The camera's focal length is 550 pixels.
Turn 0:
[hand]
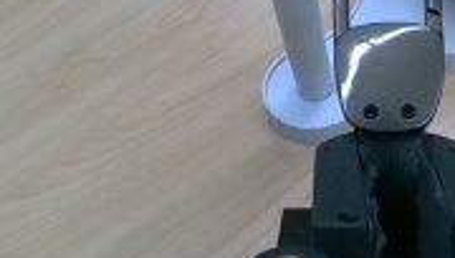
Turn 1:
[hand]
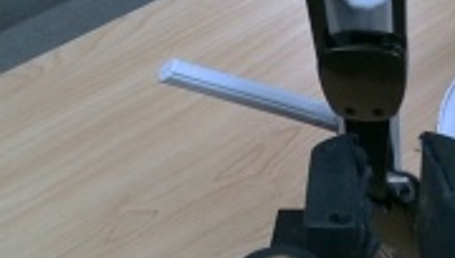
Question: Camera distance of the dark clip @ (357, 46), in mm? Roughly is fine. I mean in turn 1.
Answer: 106

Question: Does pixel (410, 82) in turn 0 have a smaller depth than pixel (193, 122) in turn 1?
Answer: Yes.

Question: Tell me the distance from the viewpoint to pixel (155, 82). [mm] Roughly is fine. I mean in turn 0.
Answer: 341

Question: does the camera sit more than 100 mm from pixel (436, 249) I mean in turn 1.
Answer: No.

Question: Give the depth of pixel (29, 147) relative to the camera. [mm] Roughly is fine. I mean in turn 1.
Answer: 389

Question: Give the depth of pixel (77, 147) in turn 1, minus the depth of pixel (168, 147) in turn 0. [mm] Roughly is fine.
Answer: 65

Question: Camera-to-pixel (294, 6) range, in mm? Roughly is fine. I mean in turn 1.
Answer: 418

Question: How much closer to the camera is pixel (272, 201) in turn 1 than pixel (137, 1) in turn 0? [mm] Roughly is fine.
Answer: 71

